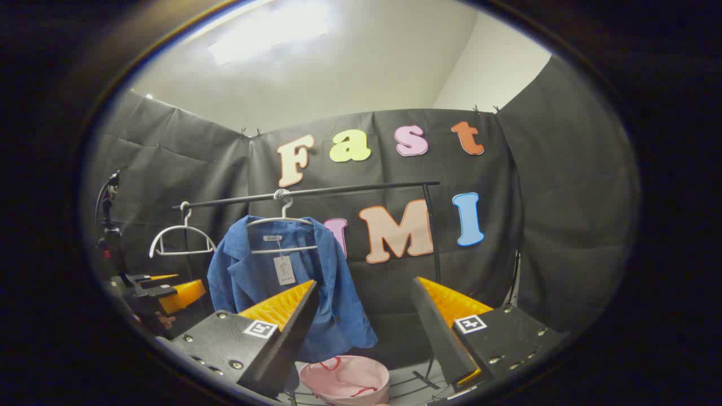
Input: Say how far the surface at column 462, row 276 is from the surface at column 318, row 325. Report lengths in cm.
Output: About 70 centimeters, straight-line.
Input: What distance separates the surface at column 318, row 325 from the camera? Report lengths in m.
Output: Around 0.41 meters.
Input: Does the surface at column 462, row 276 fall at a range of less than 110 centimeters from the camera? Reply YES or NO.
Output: YES
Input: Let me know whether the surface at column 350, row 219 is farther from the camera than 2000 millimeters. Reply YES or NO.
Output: NO
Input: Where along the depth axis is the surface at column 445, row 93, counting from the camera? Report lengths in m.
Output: It's about 1.31 meters away.
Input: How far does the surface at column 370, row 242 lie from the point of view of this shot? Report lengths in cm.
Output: Roughly 84 centimeters.
